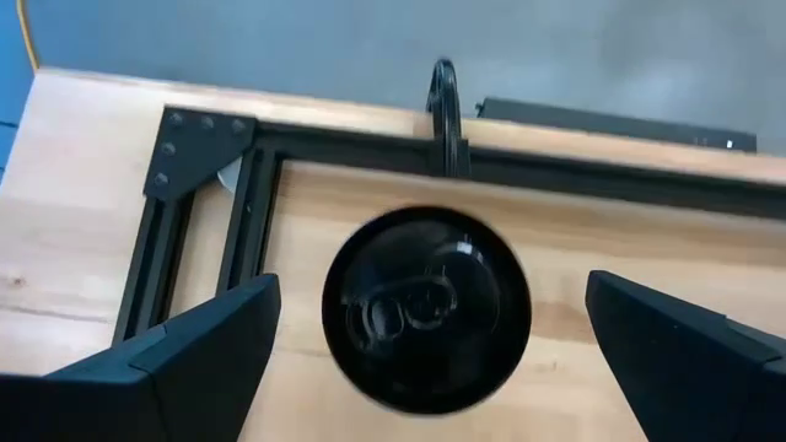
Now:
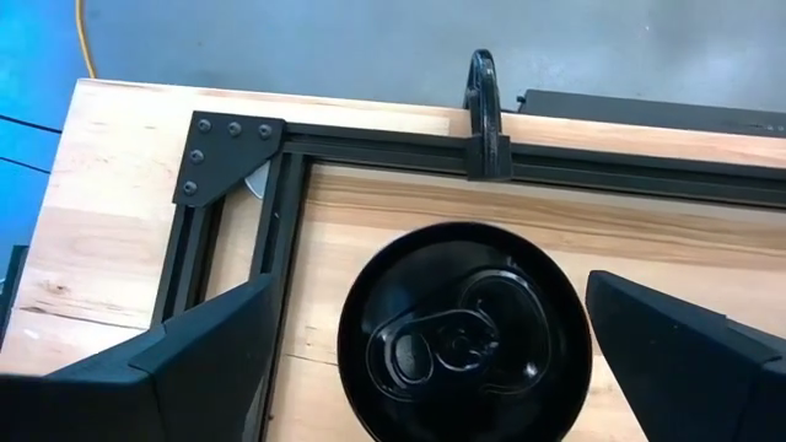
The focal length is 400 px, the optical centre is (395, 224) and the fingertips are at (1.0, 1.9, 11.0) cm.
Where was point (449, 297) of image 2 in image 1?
[418, 268]
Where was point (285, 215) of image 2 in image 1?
[256, 208]
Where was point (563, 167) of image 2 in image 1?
[517, 169]
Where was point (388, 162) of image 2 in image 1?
[356, 160]
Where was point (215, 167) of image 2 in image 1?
[187, 161]
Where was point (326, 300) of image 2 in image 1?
[297, 290]
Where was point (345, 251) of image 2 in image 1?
[315, 243]
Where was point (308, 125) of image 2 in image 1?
[280, 124]
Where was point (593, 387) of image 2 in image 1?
[539, 363]
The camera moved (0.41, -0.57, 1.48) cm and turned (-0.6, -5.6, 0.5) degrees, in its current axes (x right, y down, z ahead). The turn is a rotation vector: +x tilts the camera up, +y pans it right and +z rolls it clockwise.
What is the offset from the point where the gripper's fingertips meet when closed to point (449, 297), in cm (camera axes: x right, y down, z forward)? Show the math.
Same point in image 1: (418, 268)
Lens distortion: small
Without the rotation = (418, 268) rotated by (0.6, 5.6, -0.5) degrees = (458, 264)
Parallax in y = 264 - 297 = -33 px
Pixels from centre = 264 - 224 = 40 px
Depth = (focal length · move down - pixels from centre · move ahead) / parallax = (400 · (-0.57) - 40 · 1.48) / (-33) = (-228 - 59.2) / (-33) = -287.2 / (-33) = 8.7 cm
Right of the camera = (x - centre x) · depth / focal length = (449 - 395) · 8.7 / 400 = 1.2 cm
Down from the camera = (y - centre y) · depth / focal length = (297 - 224) · 8.7 / 400 = 1.6 cm
Offset = (right, down, depth) - fingertips = (1.2, 1.6, 8.7) - (1.0, 1.9, 11.0) = (0.2, -0.3, -2.3) cm
Between the fingers? maybe
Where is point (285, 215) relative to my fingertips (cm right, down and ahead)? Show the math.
Same point in image 1: (256, 208)
Lens distortion: small
Without the rotation = (256, 208) rotated by (0.6, 5.6, -0.5) degrees = (298, 205)
Parallax in x = 298 - 285 = 13 px
Pixels from centre = 298 - 395 = -97 px
Depth = (focal length · move right - pixels from centre · move ahead) / parallax = (400 · 0.41 - (-97) · 1.48) / 13 = (164 - (-143.56)) / 13 = 307.56 / 13 = 23.7 cm
Right of the camera = (x - centre x) · depth / focal length = (285 - 395) · 23.7 / 400 = -6.5 cm
Down from the camera = (y - centre y) · depth / focal length = (215 - 224) · 23.7 / 400 = -0.5 cm
Offset = (right, down, depth) - fingertips = (-6.5, -0.5, 23.7) - (1.0, 1.9, 11.0) = (-7.5, -2.4, 12.7) cm
Between the fingers? no
